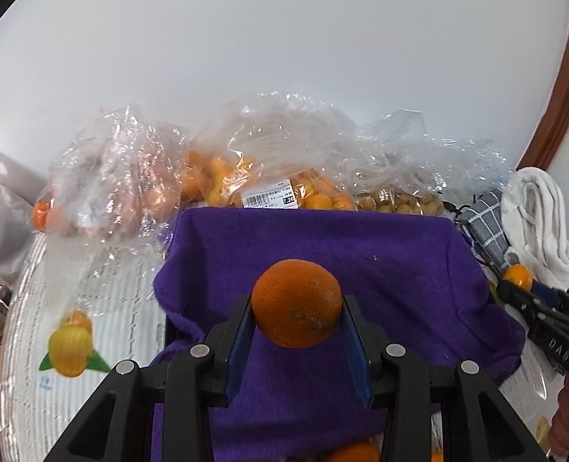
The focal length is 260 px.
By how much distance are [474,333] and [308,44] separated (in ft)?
1.283

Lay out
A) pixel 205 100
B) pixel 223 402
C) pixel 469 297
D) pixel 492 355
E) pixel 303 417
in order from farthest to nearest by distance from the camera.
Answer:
pixel 205 100
pixel 469 297
pixel 492 355
pixel 303 417
pixel 223 402

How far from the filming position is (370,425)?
0.427 ft

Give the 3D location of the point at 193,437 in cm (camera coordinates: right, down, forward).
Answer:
(-2.2, 4.8, 4.3)

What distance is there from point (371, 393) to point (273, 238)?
0.655 ft

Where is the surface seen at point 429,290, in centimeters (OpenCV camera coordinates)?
(16.2, 6.6, 24.9)

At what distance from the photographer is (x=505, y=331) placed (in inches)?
7.31

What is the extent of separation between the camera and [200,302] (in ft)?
0.656

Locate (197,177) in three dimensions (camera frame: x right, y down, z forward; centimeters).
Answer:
(-9.3, -5.6, 25.6)

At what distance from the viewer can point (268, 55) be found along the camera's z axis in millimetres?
257

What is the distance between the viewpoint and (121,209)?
0.722 ft

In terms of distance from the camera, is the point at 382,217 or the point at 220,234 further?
the point at 382,217

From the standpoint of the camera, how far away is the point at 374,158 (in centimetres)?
30.2

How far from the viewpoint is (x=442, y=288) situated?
25.2 centimetres

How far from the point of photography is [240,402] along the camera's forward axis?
155 mm

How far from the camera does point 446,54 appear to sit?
0.846 ft

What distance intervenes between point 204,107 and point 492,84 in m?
0.483

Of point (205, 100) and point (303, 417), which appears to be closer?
point (303, 417)

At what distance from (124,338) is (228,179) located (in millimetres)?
184

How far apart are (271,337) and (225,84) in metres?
0.290

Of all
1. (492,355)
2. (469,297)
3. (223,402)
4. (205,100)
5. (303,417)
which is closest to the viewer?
(223,402)

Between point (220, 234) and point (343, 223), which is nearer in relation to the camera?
point (220, 234)

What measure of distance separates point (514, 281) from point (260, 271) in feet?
0.785
